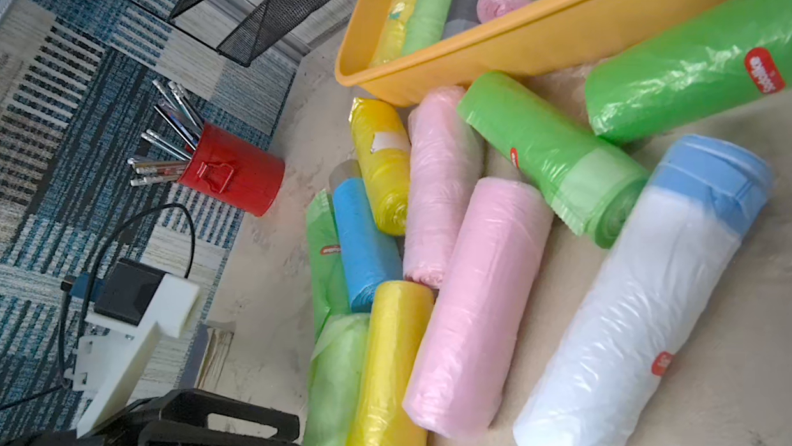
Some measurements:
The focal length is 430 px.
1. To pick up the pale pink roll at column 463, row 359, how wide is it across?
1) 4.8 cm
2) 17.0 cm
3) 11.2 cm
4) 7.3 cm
1
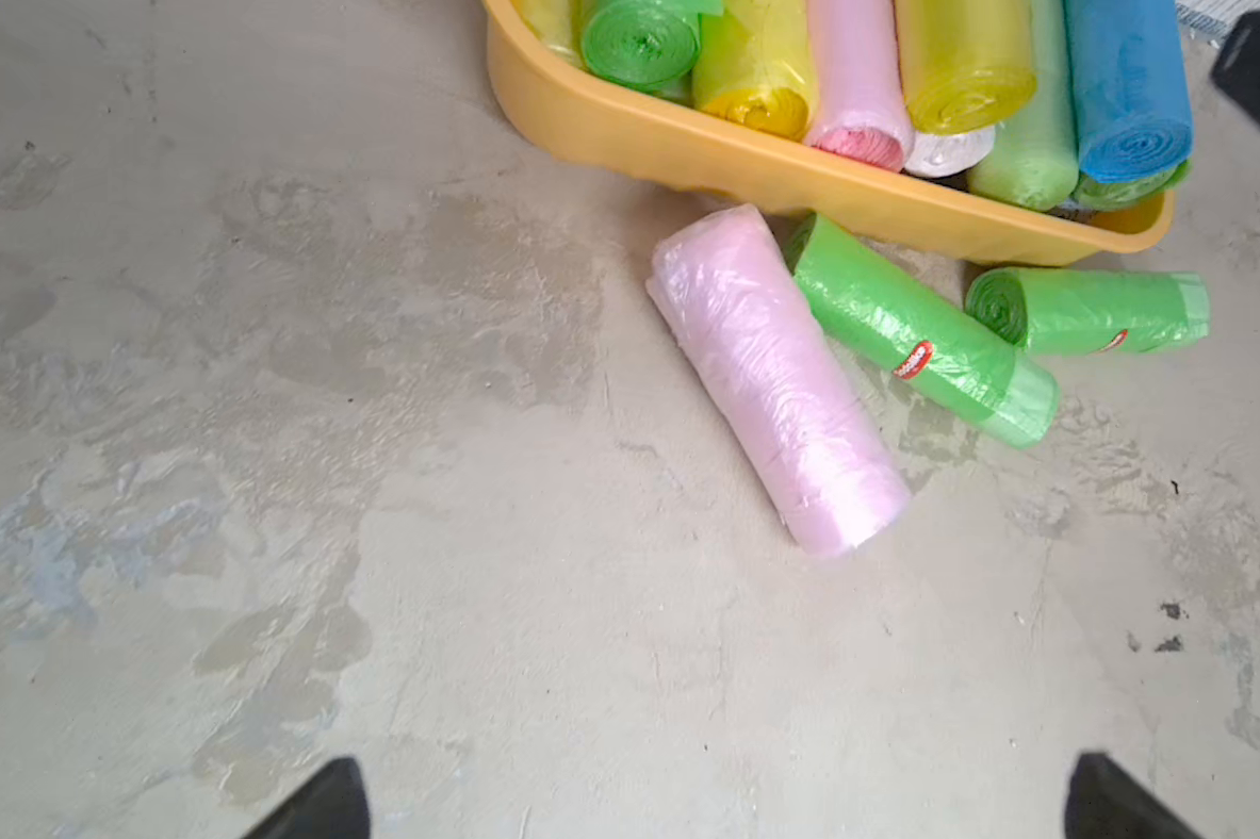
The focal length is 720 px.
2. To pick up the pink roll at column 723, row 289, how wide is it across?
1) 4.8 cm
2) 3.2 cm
1
